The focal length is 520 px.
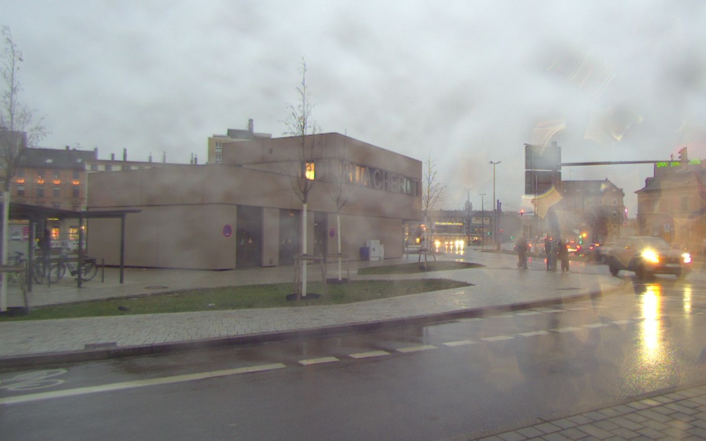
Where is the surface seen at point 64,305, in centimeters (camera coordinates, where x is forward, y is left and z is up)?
(1339, 683, -196)

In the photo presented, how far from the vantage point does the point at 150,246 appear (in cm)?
2590

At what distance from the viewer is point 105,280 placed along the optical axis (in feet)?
62.7

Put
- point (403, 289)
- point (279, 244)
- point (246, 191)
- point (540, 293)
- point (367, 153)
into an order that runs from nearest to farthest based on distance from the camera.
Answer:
point (540, 293)
point (403, 289)
point (246, 191)
point (279, 244)
point (367, 153)

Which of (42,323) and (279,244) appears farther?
(279,244)

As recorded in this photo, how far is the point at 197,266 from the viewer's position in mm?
24279

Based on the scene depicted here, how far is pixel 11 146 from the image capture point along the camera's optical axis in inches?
474

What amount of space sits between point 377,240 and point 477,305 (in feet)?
81.0

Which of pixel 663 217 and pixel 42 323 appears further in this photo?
pixel 663 217

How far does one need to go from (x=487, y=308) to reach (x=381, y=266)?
15.2 metres

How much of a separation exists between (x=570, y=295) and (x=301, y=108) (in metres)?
8.14

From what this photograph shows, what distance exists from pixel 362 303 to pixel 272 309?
180 cm

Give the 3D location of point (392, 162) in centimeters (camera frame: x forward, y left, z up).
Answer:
(3824, -293, 407)

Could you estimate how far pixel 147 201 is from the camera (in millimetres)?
26037

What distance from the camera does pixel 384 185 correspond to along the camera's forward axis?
3738cm

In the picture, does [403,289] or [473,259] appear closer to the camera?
[403,289]

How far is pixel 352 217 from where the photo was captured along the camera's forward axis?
33.4m

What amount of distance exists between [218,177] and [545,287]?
15595mm

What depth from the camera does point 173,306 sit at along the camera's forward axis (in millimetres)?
11992

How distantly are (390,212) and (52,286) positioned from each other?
23980mm

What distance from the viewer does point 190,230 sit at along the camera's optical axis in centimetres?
2460

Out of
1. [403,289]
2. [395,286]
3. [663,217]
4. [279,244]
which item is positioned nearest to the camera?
[403,289]

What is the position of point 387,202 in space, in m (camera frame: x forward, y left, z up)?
(37.48, -2.56, 1.25)
